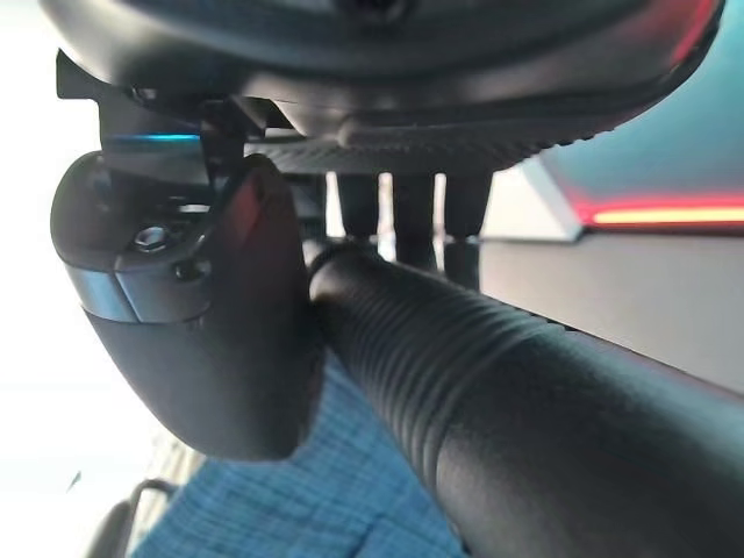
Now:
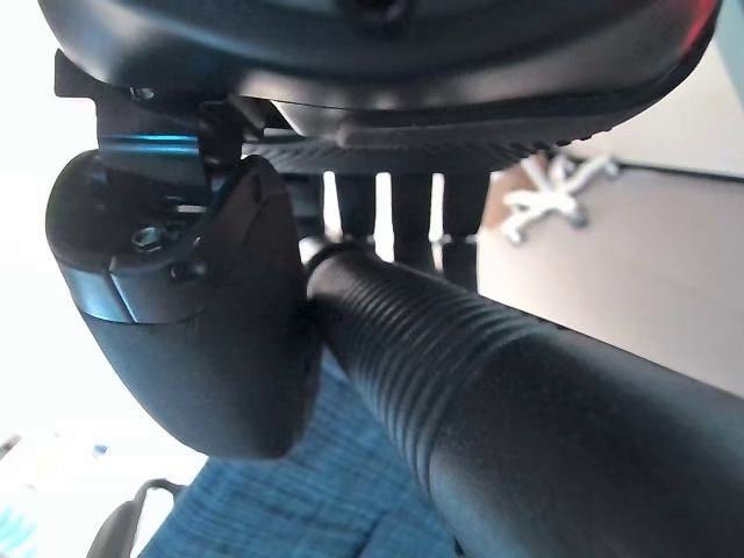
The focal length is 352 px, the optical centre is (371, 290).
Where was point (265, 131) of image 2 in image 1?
on the gripper
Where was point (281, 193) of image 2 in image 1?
on the gripper
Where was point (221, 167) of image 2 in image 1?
on the gripper
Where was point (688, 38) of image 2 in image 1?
on the gripper
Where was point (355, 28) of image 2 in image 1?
on the gripper
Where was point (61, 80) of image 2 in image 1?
on the gripper
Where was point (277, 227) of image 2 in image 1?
on the gripper
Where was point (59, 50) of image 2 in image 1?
on the gripper
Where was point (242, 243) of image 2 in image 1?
on the gripper
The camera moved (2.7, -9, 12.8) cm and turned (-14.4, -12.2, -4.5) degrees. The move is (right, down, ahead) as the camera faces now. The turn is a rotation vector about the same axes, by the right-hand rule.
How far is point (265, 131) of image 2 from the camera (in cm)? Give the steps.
In image 1: it moves with the camera, so can't triangulate
Depth ≈ 8.1 cm
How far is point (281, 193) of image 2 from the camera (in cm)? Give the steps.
In image 1: it moves with the camera, so can't triangulate
Depth ≈ 8.3 cm
